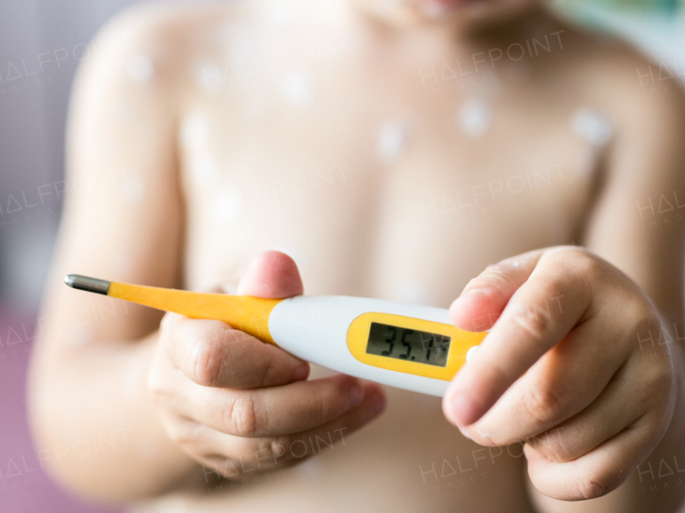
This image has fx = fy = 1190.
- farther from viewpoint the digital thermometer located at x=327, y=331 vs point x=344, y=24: point x=344, y=24
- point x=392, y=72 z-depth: 21.5 centimetres
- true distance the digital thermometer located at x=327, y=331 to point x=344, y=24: 7.6 centimetres
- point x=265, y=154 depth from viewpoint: 20.9 centimetres
